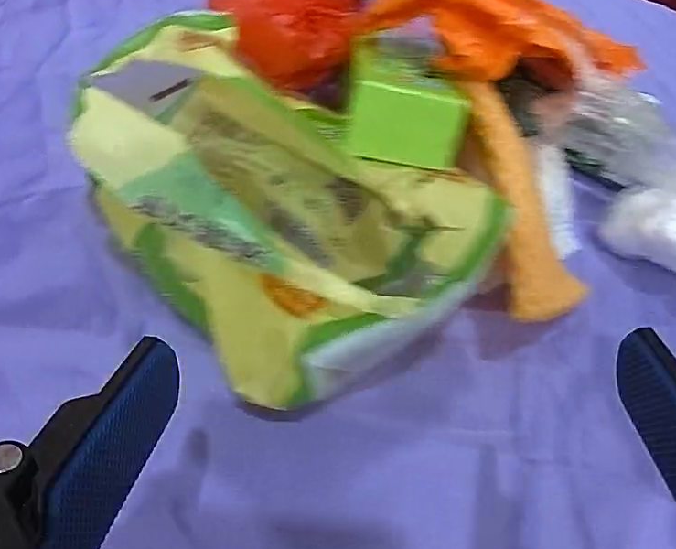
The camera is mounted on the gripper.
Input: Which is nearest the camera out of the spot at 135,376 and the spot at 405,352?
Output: The spot at 135,376.
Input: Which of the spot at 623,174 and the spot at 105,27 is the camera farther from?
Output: The spot at 105,27.
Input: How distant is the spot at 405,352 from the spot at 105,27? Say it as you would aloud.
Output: Twenty-five centimetres.
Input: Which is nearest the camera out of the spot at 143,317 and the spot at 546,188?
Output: The spot at 143,317.
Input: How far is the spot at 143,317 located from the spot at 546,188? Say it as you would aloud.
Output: Eighteen centimetres.
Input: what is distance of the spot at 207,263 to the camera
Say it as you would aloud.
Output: Seventeen centimetres.
